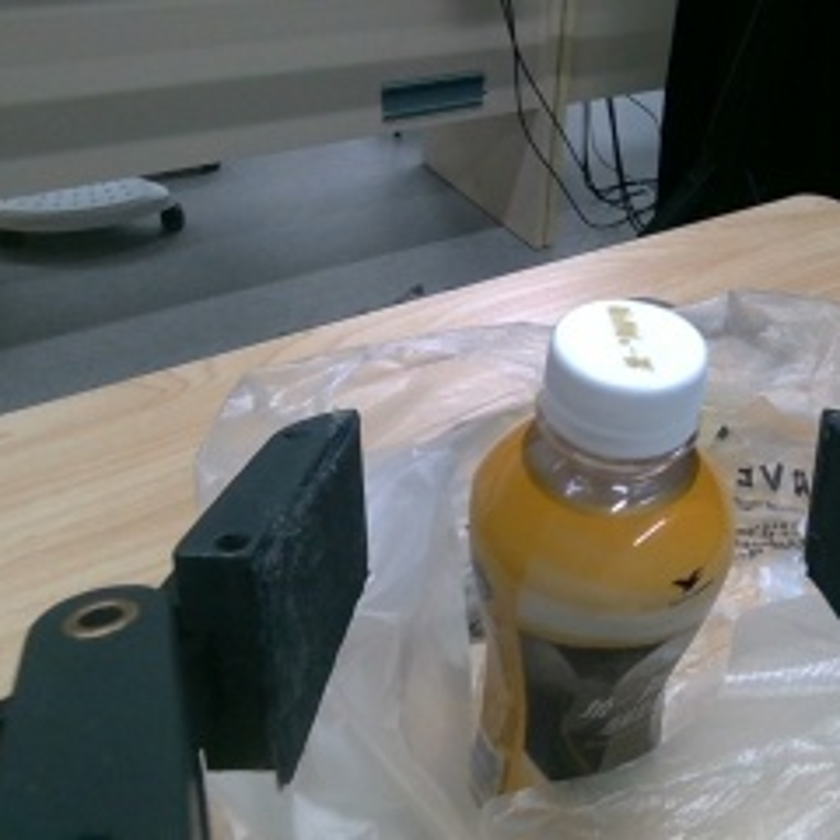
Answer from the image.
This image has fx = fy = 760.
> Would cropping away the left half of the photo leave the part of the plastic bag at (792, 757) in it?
Yes
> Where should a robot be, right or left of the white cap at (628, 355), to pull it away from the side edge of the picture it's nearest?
Left
